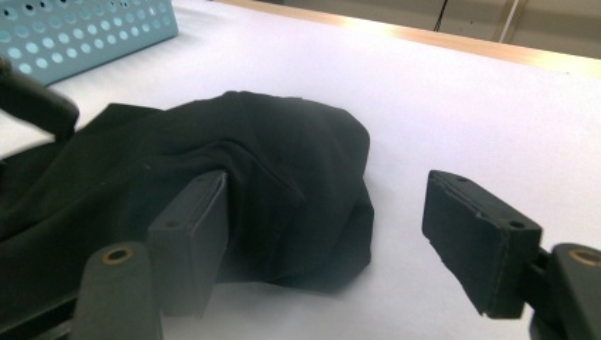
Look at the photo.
depth at the spot at pixel (353, 14) = 146.8 centimetres
the spot at pixel (95, 54) range from camera = 34.7 centimetres
which farther the spot at pixel (404, 286) vs the spot at pixel (118, 68) = the spot at pixel (118, 68)
true distance the cloth at (270, 163) to the spot at pixel (260, 322) = 7.4 centimetres
how much farther the spot at pixel (260, 322) is than the spot at pixel (176, 187) = 3.4 centimetres
